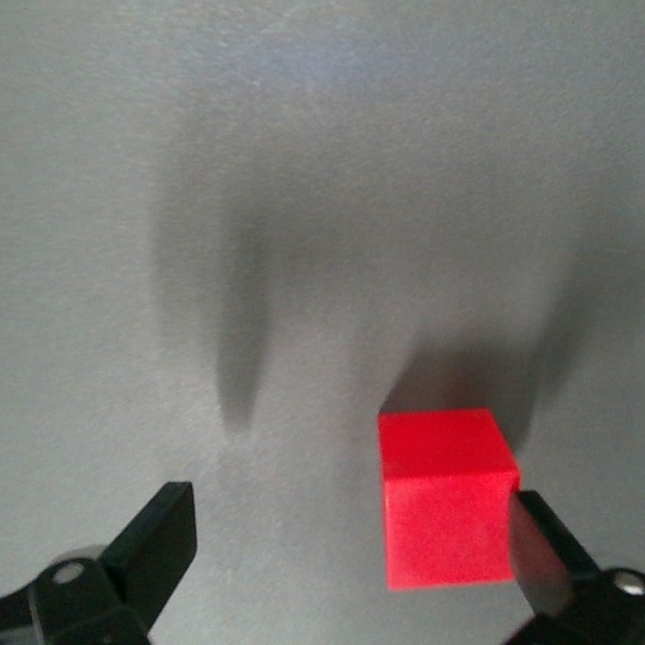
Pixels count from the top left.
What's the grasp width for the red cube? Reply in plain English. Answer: roughly 3.3 cm
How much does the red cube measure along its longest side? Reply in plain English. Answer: Roughly 4.7 cm at its longest.
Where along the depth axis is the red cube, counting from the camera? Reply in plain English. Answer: Roughly 13.7 cm from the viewpoint.
